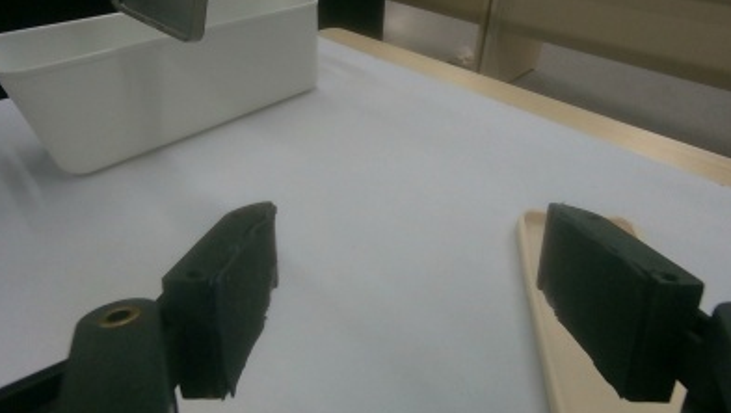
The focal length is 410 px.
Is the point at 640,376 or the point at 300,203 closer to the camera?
the point at 640,376

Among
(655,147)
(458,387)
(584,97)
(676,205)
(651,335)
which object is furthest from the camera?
(584,97)

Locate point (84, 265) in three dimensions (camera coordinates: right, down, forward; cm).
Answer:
(-18.2, 3.8, 26.3)

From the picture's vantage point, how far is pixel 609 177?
33.6 cm

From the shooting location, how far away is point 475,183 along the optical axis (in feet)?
1.08

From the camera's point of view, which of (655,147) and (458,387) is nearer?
(458,387)

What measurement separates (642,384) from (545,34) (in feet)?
5.97

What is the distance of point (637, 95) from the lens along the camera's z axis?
77.78 inches

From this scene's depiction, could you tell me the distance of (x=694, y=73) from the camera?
1.31 m

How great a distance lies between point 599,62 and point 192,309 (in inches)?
108.64

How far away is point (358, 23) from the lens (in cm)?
136.0

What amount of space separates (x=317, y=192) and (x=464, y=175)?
12.3 centimetres

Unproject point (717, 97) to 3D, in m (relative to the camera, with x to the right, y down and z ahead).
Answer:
(1.736, -0.537, 1.948)

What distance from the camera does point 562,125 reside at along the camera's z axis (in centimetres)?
40.4

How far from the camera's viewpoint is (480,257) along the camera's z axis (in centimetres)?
26.8

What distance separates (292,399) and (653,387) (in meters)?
0.17

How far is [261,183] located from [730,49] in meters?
1.57

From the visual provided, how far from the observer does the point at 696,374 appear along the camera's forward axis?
6.4 centimetres

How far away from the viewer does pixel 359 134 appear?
0.39 metres

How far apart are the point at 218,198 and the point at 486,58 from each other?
5.849 ft

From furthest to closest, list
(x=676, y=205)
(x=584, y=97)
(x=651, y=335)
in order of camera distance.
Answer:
(x=584, y=97) → (x=676, y=205) → (x=651, y=335)

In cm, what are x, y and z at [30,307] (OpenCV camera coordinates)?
(-19.6, 5.9, 23.9)
